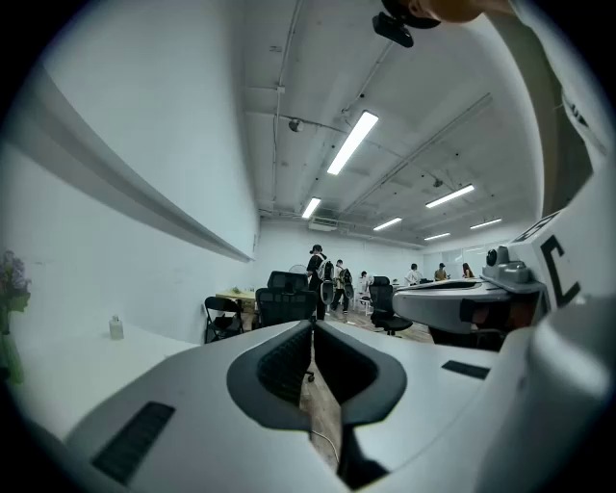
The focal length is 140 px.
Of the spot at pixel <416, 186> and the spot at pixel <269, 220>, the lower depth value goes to the spot at pixel <416, 186>.
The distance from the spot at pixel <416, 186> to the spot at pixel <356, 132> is 2.99 m.
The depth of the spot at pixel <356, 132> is 1.49 m.
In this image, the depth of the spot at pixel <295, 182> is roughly 3.40 m.
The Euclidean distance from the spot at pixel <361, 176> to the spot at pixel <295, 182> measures 1.59 m.
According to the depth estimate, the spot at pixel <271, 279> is 1.16 m from the camera.
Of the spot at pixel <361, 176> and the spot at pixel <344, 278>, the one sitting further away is the spot at pixel <344, 278>.
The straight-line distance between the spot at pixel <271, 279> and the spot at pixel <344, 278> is 3.61 m.
